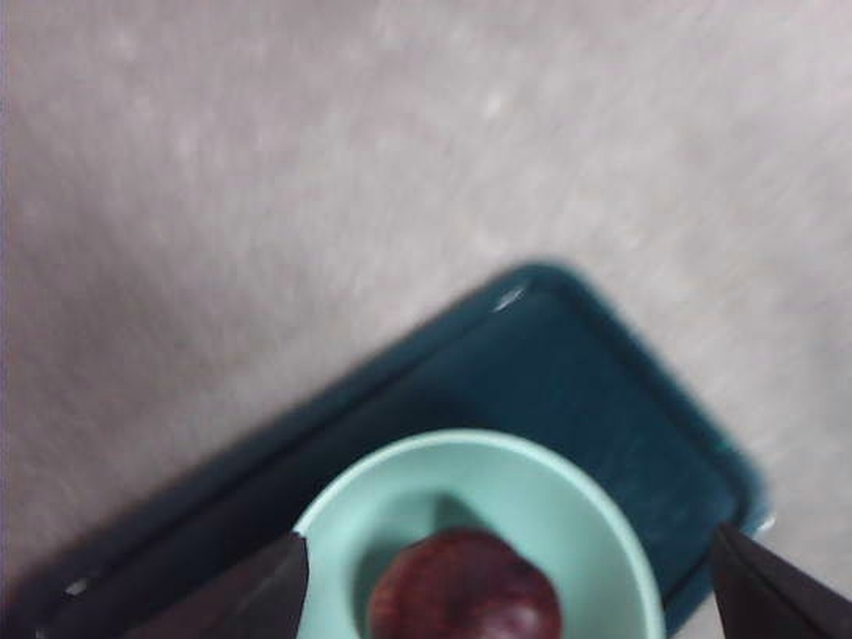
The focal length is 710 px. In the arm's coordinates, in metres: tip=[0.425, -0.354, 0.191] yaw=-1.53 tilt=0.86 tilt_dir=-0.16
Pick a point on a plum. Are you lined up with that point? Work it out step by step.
Plum: at (465, 625)
Spot straight below the gripper: (437, 635)
Error right in the picture ≈ 0.008 m
Error up in the picture ≈ 0.003 m
Picture right, in the arm's axes = (cos(yaw), sin(yaw)) = (cos(-1.53), sin(-1.53)) = (0.041, -0.999)
Picture up, in the arm's axes = (-sin(yaw), cos(yaw)) = (0.999, 0.041)
Move = error right × picture right + error up × picture up = 0.008 × (0.041, -0.999) + 0.003 × (0.999, 0.041) = (0.003, -0.008) m
Goal = tip + move = (0.425, -0.354) + (0.003, -0.008) = (0.428, -0.362) m
Distance to move = √(0.003² + (-0.008)²) = 0.009 m
Lined up (within 0.02 m)? 0.009 < 0.02, so yes
